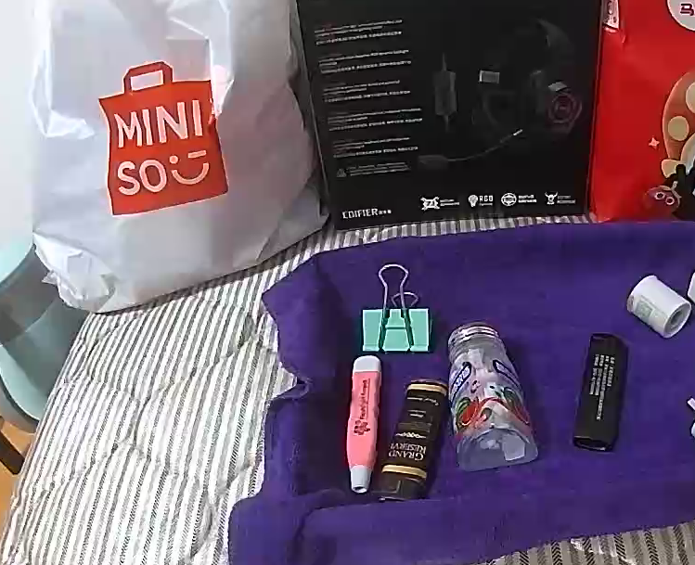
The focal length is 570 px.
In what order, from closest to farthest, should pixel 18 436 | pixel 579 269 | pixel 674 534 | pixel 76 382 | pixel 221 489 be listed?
1. pixel 674 534
2. pixel 221 489
3. pixel 579 269
4. pixel 76 382
5. pixel 18 436

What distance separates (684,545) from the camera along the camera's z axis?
214 millimetres

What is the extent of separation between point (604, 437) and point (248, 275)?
0.306 meters

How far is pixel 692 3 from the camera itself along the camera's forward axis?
31.2 centimetres

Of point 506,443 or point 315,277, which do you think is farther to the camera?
point 315,277

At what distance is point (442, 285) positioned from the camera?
1.259ft

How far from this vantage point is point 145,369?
40.0 cm

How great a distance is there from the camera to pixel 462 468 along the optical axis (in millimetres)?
271

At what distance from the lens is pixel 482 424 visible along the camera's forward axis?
255 mm

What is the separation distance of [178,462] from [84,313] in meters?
0.231

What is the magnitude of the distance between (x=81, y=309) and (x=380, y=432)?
33.3 cm

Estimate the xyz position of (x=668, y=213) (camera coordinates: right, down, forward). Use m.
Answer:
(0.254, -0.069, 0.413)

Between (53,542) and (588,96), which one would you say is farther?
(588,96)

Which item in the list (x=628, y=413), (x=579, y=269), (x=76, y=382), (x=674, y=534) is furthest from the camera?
(x=76, y=382)

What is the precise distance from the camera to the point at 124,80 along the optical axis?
348mm

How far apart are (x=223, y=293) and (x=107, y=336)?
0.105m

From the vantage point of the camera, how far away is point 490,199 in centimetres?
45.2

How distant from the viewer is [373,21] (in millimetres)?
375

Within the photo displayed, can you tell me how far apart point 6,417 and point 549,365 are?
0.466 meters

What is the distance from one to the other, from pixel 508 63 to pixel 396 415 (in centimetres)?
26.1

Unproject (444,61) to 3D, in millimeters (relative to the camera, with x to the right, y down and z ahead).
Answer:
(60, -163, 389)

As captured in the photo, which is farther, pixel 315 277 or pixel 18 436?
pixel 18 436

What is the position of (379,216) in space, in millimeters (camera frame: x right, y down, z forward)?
(24, -55, 471)
